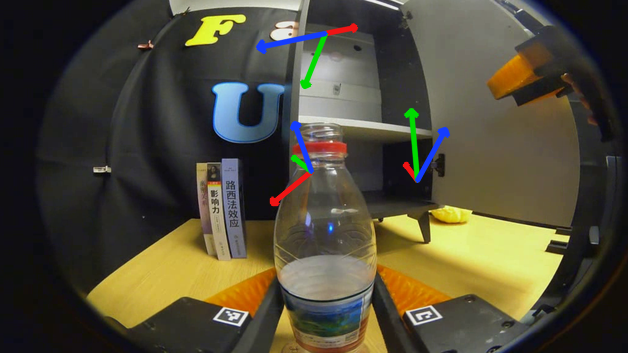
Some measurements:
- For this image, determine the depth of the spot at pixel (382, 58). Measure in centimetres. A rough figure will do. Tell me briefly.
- 64 cm from the camera.
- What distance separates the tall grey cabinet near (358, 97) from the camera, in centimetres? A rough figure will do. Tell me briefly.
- Its depth is about 66 cm.
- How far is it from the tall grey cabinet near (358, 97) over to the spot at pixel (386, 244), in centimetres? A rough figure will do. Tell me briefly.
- They're about 58 cm apart.
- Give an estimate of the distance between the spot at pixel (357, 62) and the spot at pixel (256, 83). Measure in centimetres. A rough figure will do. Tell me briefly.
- Around 44 cm, point to point.
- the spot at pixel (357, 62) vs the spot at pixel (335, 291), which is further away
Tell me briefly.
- My answer is the spot at pixel (357, 62).
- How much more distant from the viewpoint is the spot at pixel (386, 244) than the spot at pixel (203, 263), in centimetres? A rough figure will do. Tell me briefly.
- Roughly 13 cm.
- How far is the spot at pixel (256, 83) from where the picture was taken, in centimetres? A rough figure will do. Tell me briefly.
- Maybe 73 cm.
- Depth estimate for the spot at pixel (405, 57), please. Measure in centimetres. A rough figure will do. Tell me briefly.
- Its depth is about 50 cm.
